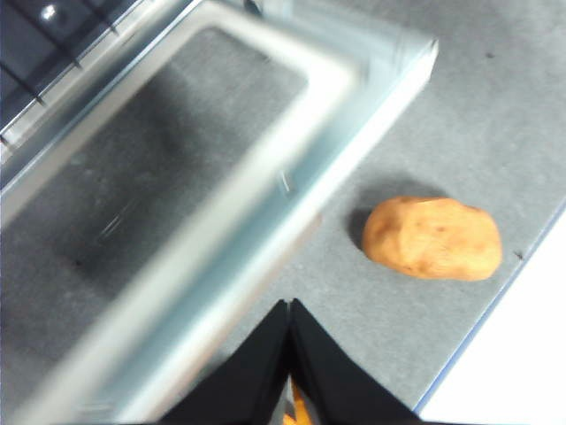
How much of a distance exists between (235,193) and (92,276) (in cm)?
11.2

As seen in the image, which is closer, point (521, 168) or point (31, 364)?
point (31, 364)

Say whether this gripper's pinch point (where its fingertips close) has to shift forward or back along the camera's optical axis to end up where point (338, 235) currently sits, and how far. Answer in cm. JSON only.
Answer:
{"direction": "forward", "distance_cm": 17.9}

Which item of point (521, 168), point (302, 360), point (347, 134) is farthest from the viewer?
point (521, 168)

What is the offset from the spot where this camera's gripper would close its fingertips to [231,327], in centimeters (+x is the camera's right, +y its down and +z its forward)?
(-4.3, 5.2, 16.4)

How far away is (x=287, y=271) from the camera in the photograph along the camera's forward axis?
295mm

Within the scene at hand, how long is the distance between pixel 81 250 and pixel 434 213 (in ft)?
0.774

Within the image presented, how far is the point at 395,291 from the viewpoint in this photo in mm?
308

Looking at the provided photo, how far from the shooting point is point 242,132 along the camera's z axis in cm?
29.3

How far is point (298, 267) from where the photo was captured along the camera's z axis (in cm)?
29.6

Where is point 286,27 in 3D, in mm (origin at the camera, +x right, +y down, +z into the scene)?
(-3, -139, 301)

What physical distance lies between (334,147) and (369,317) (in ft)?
0.431

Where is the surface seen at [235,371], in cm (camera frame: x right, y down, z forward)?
(-1.1, 3.2, 8.2)

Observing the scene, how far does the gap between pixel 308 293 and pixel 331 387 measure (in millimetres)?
225

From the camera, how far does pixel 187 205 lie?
28.5cm

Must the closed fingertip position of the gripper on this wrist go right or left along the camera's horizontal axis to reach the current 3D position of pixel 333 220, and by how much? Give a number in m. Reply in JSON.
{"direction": "right", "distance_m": 0.032}

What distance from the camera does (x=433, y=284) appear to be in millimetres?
313

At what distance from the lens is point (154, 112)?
28.3cm

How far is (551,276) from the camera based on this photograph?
327 mm

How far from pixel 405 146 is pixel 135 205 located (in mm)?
205

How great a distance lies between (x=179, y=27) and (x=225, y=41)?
1.33 inches

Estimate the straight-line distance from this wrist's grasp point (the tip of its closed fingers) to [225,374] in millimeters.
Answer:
44

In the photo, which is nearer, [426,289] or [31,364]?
[31,364]

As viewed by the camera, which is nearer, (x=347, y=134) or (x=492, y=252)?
(x=492, y=252)

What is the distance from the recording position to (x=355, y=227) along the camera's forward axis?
30.4 cm

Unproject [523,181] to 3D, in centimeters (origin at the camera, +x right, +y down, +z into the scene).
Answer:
(18.9, -2.5, 32.7)

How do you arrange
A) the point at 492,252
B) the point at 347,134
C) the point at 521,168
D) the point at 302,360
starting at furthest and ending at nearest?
the point at 521,168
the point at 347,134
the point at 492,252
the point at 302,360
